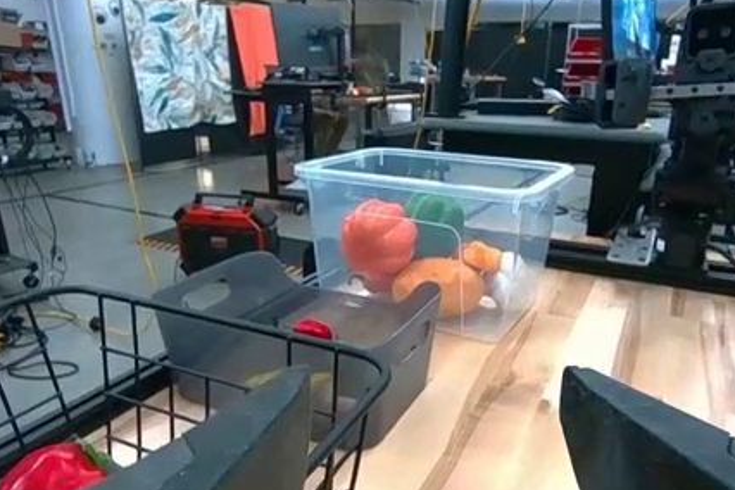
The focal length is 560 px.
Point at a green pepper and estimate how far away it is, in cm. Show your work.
Pixel: (435, 211)
Edge pixels: (435, 195), (435, 256)
Apparent size = 256 - 195 = 61 px
Real size ≈ 5.8 cm
Distance from the camera = focal length × real size / apparent size = 560 × 5.8 / 61 = 53.2 cm
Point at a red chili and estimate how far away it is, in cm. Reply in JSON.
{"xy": [56, 470], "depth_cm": 25.8}
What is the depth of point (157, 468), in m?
0.066
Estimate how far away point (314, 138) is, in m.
4.719
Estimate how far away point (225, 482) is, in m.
0.064
